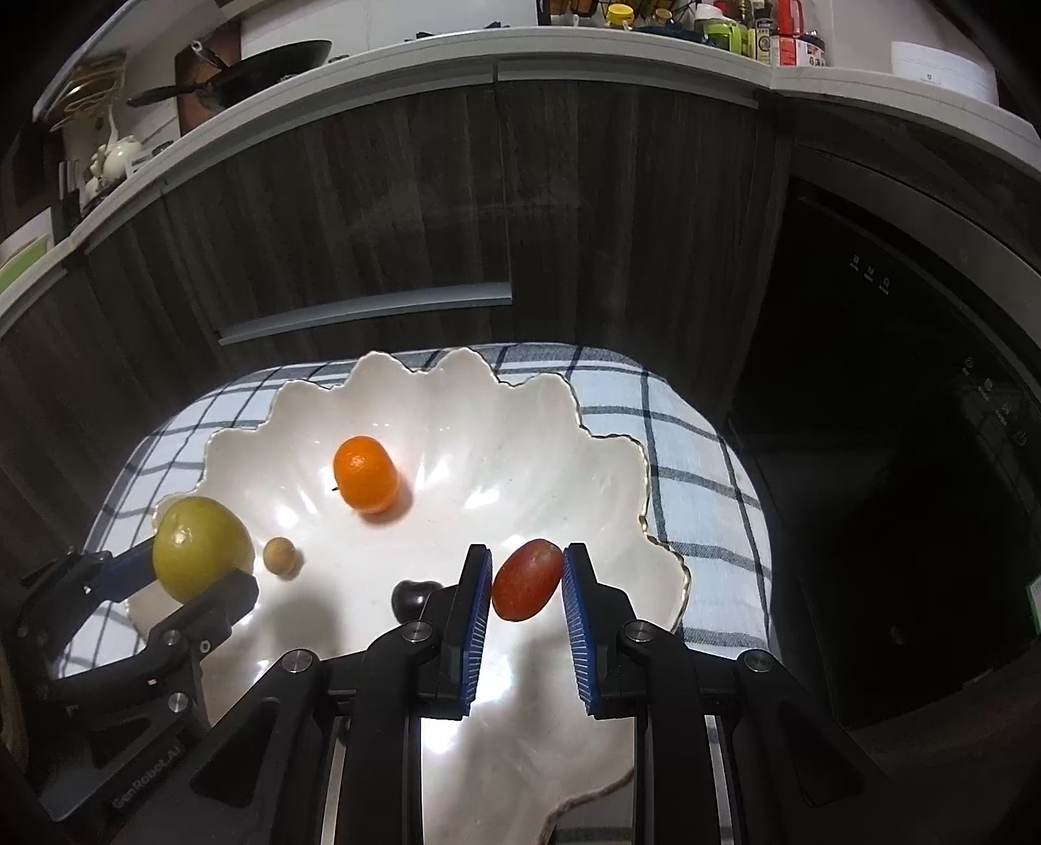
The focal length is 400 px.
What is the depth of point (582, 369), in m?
0.322
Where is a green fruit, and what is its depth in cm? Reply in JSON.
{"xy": [200, 541], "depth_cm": 11.3}
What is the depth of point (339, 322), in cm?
60.4
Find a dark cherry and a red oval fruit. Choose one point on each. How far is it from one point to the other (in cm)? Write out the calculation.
Dark cherry: pixel (410, 597), depth ~ 17.4 cm
Red oval fruit: pixel (529, 576), depth ~ 11.2 cm
Gap in the image plane ~ 6.5 cm
Depth gap = 17.4 - 11.2 = 6.2 cm
Distance = sqrt(gap in the image plane**2 + depth gap**2) = sqrt(6.5**2 + 6.2**2) = 9.0 cm
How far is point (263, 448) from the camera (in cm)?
22.7
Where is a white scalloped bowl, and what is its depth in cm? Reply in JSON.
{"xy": [496, 465], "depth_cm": 23.7}
